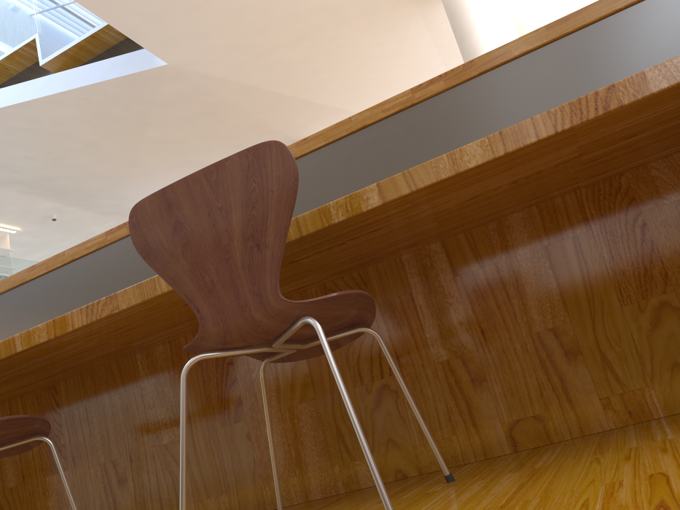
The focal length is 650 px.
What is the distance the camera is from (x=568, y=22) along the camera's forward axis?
1703mm

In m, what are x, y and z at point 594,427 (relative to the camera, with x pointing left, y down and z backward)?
(-0.59, 0.40, -1.51)

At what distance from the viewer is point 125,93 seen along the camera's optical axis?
623 cm

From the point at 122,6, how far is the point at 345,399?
4.49 m

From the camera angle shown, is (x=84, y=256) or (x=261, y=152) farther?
(x=84, y=256)

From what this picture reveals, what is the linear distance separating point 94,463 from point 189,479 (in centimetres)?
38

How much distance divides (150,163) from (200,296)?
7616 millimetres

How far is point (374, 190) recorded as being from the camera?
1321mm

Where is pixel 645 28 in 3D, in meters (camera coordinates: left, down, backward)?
(-0.76, -0.57, -1.63)

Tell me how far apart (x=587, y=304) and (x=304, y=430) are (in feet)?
2.68

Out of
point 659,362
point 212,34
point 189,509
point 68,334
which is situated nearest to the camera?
point 659,362

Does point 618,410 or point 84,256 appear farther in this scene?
point 84,256

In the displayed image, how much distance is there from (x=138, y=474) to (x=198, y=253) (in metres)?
1.10

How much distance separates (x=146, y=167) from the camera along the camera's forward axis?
28.1ft

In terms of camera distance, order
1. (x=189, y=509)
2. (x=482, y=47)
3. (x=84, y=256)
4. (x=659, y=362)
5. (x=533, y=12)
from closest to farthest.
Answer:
(x=659, y=362), (x=189, y=509), (x=84, y=256), (x=482, y=47), (x=533, y=12)

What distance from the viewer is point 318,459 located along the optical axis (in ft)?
5.80

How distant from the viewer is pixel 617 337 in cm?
151

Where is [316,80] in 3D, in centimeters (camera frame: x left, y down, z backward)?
(23, -173, -639)

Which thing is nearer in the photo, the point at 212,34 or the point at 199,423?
the point at 199,423

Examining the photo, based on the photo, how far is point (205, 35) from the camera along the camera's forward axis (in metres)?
5.30

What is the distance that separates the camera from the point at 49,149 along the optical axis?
25.4ft

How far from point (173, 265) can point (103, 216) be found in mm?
10611

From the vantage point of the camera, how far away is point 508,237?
5.40ft
